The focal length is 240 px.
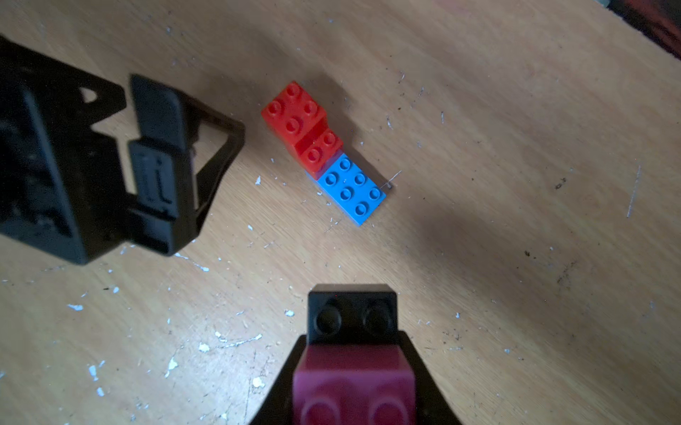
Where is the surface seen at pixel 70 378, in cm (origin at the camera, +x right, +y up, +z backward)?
(-20.9, -12.0, -18.2)

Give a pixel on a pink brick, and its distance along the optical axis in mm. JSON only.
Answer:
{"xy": [354, 372], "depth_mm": 65}

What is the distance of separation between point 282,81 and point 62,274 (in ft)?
0.78

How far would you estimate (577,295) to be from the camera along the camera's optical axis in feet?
0.67

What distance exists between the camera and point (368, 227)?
0.676 ft

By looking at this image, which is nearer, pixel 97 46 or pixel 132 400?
pixel 132 400

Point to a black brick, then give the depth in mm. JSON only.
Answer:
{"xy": [352, 317], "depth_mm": 82}

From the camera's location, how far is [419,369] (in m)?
0.07

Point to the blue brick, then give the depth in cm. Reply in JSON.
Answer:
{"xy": [350, 187], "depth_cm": 18.7}

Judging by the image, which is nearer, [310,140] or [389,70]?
[310,140]

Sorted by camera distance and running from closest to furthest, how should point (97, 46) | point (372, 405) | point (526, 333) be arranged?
point (372, 405) < point (526, 333) < point (97, 46)

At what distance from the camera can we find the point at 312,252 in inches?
7.94

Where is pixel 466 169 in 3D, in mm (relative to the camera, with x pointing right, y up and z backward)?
(112, 35, -217)

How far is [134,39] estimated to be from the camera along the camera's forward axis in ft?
0.74

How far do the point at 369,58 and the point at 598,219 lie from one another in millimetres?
250

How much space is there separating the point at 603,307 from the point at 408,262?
0.560 ft

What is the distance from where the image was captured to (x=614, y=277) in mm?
207

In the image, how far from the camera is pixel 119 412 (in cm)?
18.0

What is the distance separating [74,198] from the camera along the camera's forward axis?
9.4 cm

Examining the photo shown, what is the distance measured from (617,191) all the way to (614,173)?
1.6 cm
